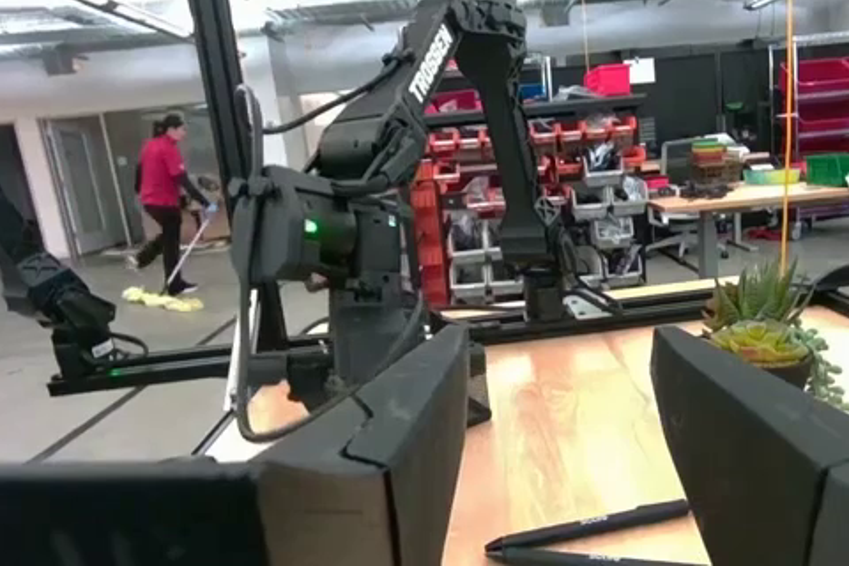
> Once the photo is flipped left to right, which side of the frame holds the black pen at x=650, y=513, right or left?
left
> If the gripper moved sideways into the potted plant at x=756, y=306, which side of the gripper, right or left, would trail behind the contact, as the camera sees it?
left
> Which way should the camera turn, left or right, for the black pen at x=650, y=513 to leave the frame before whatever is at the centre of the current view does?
left
